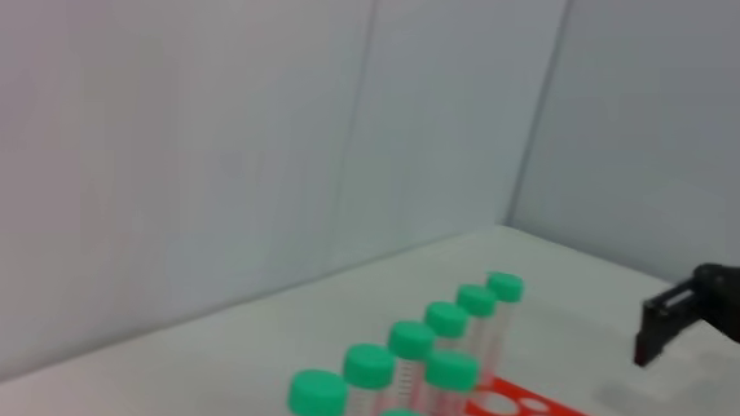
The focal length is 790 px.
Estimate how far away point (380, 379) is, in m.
0.310
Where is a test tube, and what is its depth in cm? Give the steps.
Location: (409, 339)
Edge pixels: (412, 322), (412, 403)
Size in the image = 403 - 322 = 81 px
Actual size ~ 3.7 cm
Distance from the camera = focal length * actual size / size in the image = 790 * 3.7 / 81 = 36.1 cm
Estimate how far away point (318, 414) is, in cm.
28.1
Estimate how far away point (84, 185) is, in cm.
44.9
